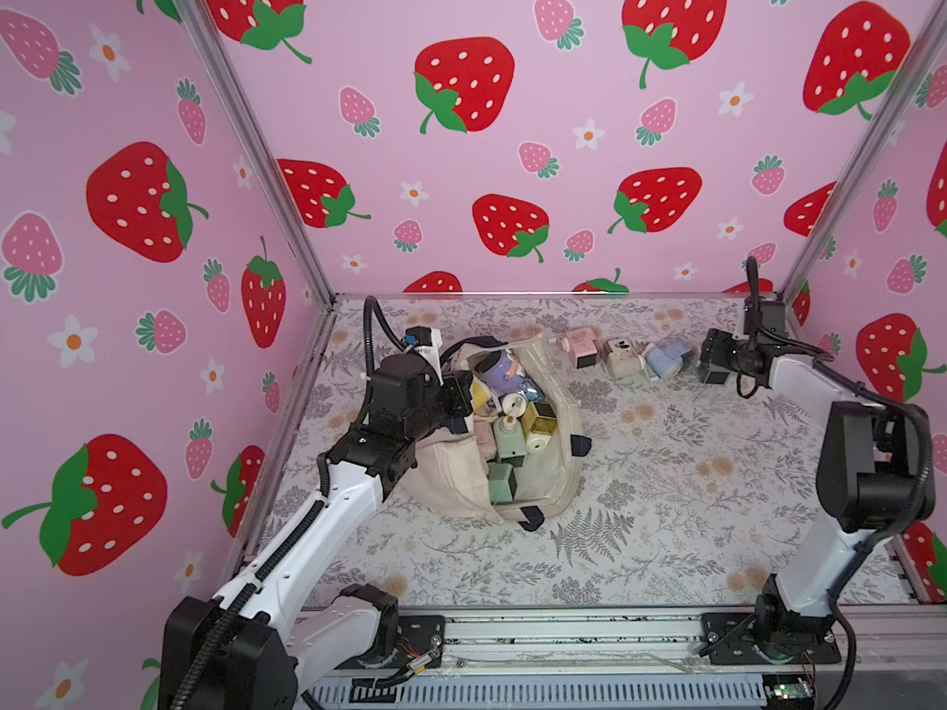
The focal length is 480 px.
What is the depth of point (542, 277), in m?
1.231
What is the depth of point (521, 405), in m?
0.946
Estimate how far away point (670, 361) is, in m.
1.049
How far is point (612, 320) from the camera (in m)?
1.193
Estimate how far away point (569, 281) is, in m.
1.245
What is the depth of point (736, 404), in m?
1.040
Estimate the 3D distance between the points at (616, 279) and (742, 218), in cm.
32.2
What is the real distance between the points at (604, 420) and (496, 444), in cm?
24.6
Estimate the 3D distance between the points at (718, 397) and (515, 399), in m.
0.449
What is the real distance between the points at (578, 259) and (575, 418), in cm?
48.1
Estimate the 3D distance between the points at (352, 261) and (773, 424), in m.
1.031
